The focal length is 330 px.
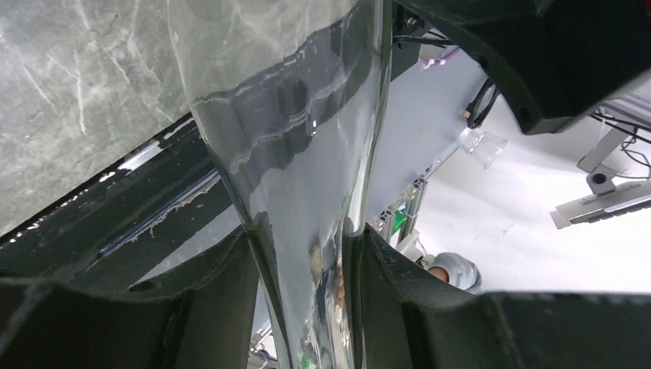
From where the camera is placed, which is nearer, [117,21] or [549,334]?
[549,334]

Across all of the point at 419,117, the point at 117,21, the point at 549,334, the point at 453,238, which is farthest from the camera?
the point at 453,238

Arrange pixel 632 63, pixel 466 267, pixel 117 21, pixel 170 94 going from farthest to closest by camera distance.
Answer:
pixel 466 267, pixel 170 94, pixel 117 21, pixel 632 63

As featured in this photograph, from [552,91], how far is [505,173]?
4.230ft

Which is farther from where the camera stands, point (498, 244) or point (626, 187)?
point (498, 244)

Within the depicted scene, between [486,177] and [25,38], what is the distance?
1.462 m

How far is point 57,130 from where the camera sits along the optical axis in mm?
197

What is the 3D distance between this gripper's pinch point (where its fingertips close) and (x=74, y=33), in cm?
16.4

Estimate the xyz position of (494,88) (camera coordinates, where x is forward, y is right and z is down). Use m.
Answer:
(0.756, 0.391, -0.224)

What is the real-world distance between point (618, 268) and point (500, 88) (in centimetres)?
155.7

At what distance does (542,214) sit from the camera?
1.317 meters

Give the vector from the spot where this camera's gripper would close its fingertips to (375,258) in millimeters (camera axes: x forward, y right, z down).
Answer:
(-53, 21, 3)

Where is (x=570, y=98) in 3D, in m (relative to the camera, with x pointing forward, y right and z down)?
(0.134, 0.101, -0.036)

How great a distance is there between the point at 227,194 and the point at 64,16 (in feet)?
0.636

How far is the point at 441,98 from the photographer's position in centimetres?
59.8

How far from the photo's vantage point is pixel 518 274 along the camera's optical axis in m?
1.604

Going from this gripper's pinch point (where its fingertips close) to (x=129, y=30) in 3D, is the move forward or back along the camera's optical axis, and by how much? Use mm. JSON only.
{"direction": "forward", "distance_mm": 43}

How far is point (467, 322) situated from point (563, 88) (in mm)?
138

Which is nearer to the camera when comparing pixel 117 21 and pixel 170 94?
pixel 117 21

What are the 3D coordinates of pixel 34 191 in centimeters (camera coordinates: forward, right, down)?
(20.9, -18.5, 0.3)

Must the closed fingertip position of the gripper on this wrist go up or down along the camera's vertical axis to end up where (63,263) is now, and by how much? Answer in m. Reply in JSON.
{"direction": "down", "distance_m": 0.041}

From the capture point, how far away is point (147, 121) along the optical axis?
0.234m

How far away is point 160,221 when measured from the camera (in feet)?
0.958

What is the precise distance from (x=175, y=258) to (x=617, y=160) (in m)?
0.869

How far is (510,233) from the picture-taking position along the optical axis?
4.925ft

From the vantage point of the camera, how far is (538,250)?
1453 mm

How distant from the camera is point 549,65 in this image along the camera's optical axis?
13.9 cm
